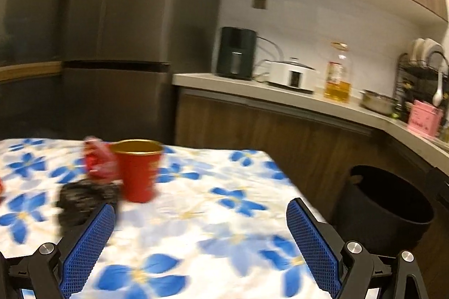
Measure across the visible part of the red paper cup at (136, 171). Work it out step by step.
Real size ≈ 9.9 cm
Endpoints: (136, 139), (136, 202)
Apparent size = 202 - 139 = 63 px
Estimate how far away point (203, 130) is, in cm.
101.8
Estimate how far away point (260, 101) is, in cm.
89.0
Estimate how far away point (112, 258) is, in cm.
21.5
